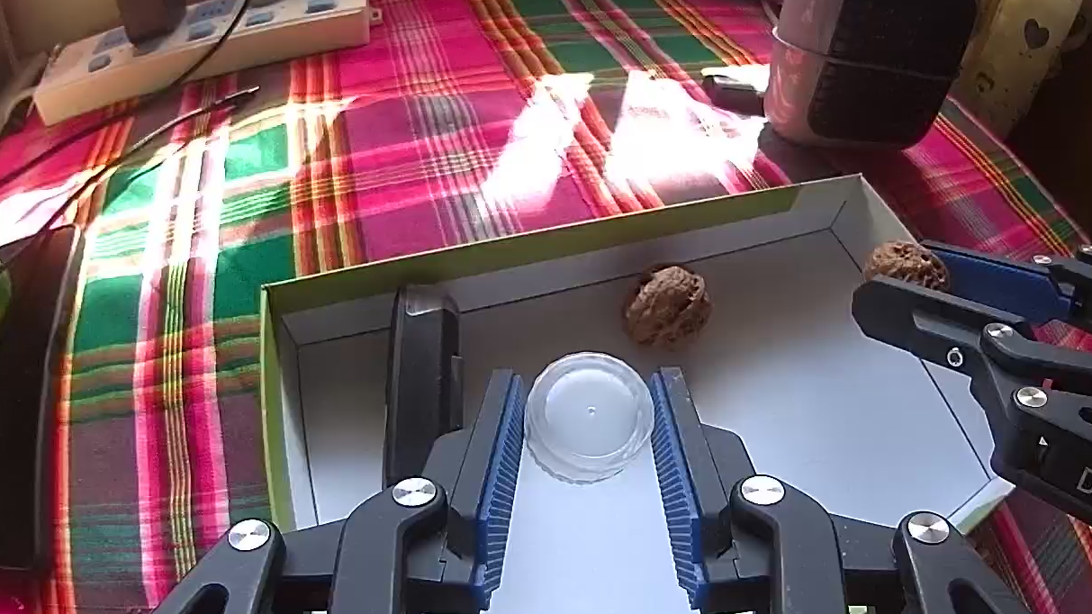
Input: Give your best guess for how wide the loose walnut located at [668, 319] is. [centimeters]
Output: Approx. 2.6 cm.
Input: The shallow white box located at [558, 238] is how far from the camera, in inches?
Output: Approx. 7.2 in.
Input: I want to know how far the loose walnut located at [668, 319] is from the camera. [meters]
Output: Approx. 0.177 m.
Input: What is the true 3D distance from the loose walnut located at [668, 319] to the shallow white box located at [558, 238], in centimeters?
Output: Approx. 4.5 cm.
